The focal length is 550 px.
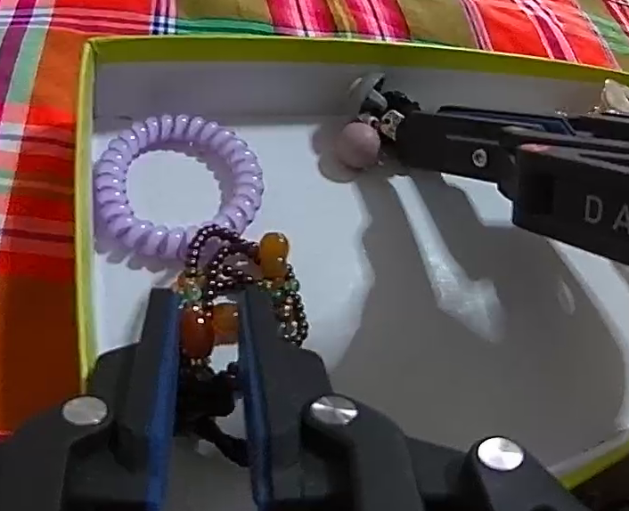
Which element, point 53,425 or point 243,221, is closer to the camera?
point 53,425

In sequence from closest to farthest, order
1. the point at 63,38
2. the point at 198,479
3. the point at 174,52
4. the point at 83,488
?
the point at 83,488
the point at 198,479
the point at 174,52
the point at 63,38

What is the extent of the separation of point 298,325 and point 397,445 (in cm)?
7.4

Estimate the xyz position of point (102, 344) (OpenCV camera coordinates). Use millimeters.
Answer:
(-53, 24, 132)

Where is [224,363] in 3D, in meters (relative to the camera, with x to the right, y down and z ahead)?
(-0.022, 0.027, 0.133)

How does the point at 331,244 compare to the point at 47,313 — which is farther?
the point at 331,244

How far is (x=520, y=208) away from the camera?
138 mm

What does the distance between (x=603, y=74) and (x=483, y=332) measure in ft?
0.497

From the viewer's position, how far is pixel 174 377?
3.74 inches

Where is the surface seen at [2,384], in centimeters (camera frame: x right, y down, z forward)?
(-7.5, 3.5, 11.9)

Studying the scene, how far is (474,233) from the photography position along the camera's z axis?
0.624 ft

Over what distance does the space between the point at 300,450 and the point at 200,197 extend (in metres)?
0.104

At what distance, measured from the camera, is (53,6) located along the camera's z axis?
186mm

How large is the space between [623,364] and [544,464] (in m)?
0.057

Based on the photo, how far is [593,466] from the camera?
12.5 cm

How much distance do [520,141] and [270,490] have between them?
0.381 feet

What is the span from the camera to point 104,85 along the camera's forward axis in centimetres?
15.7

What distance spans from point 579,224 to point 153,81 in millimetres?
132

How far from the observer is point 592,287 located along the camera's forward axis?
19.6 centimetres

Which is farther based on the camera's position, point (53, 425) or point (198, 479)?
point (198, 479)

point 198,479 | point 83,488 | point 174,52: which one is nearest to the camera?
point 83,488

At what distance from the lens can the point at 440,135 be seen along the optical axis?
0.170 metres

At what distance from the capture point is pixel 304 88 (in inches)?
7.28
